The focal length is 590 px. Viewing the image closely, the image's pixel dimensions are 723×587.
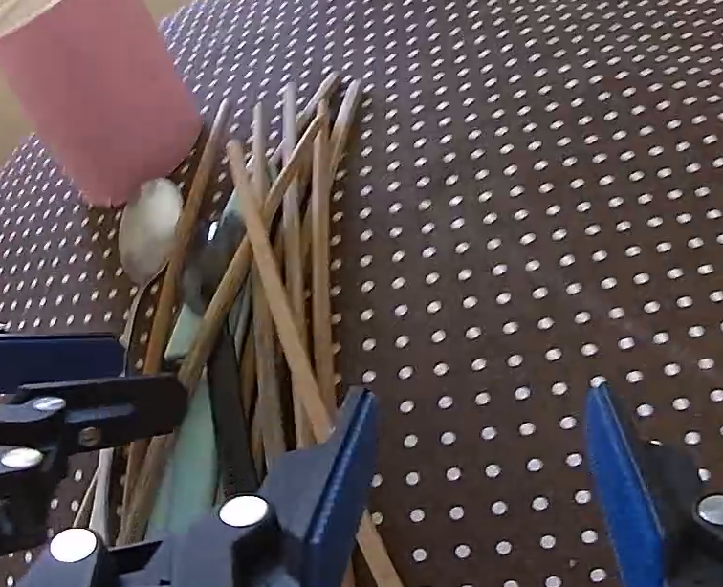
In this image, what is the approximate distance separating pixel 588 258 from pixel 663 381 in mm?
53

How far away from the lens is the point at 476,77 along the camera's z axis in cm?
26.7

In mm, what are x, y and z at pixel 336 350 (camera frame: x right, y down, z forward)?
(-9, 19, 203)

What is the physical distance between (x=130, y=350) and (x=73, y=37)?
0.134m

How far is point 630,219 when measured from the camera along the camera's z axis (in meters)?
0.199

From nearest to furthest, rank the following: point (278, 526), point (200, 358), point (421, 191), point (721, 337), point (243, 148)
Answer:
point (278, 526) → point (721, 337) → point (200, 358) → point (421, 191) → point (243, 148)

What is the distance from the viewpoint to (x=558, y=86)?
250mm

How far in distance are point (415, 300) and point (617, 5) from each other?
22.1 cm

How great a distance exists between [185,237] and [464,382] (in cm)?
13.6

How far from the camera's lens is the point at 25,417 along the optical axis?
120 millimetres

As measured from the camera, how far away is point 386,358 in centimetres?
19.5

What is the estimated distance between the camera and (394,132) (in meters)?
0.259

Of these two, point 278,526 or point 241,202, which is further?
point 241,202

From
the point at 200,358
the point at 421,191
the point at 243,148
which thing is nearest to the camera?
the point at 200,358

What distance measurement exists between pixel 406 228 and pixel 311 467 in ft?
0.467

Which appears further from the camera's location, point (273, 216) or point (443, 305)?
point (273, 216)

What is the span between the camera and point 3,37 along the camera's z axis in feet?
0.665

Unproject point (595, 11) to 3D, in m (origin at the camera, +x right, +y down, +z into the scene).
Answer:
(0.125, -0.157, 0.282)

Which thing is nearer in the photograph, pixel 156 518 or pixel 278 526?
pixel 278 526

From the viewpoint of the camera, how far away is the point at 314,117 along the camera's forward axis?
271 millimetres

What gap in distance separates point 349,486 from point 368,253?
0.448ft

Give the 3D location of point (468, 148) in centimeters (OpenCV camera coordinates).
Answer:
(4.4, -6.1, 24.1)

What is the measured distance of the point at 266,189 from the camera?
24.8 cm
